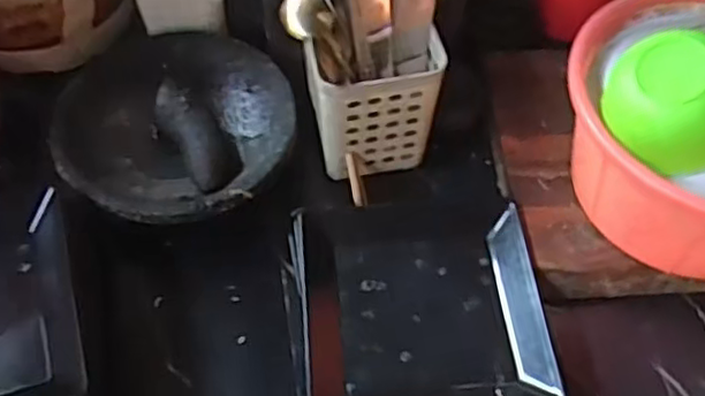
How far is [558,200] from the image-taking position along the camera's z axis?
68.5cm

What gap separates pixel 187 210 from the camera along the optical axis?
2.131 feet

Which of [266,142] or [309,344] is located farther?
[266,142]

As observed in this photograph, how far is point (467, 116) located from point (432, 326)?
244mm

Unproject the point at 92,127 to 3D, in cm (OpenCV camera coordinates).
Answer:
(-24.6, -6.7, 71.3)

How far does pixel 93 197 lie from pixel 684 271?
0.506 m

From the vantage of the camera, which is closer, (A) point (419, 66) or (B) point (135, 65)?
(A) point (419, 66)

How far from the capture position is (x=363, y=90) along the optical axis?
64.4 centimetres

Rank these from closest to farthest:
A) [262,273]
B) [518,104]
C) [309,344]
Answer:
1. [309,344]
2. [262,273]
3. [518,104]

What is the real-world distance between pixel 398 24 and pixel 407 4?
0.019 metres

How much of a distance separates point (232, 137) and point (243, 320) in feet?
0.599

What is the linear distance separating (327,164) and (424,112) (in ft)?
0.365

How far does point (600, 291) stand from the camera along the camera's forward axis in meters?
0.648

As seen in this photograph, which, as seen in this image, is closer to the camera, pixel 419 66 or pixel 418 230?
pixel 419 66

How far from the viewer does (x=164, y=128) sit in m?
0.701

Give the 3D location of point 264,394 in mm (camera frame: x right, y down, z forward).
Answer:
(-71, 157, 602)

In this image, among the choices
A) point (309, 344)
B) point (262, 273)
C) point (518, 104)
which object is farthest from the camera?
point (518, 104)

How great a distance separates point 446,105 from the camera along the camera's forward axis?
77.4 centimetres

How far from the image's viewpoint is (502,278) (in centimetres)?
64.1

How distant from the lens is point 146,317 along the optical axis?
63.6 centimetres

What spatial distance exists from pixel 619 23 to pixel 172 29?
1.442 ft

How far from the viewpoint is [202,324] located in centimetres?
63.9

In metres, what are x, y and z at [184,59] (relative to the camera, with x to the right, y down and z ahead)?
(-0.171, -0.142, 0.768)
